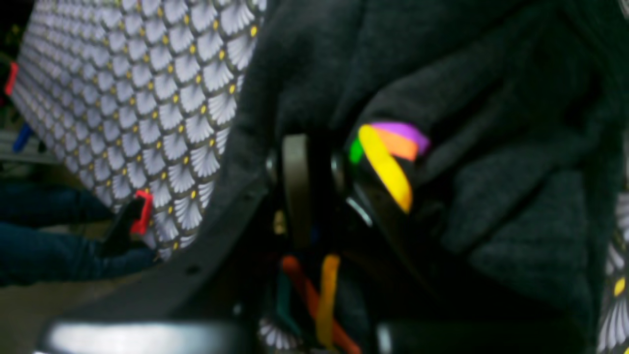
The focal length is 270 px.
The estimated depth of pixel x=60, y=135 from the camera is 29.5 centimetres.
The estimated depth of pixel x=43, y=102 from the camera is 33.0 centimetres.
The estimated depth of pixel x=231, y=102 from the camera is 17.6 centimetres.
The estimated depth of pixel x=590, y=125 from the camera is 9.0 centimetres.
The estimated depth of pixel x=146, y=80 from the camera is 22.7 centimetres.
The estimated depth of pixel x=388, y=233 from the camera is 6.7 centimetres.
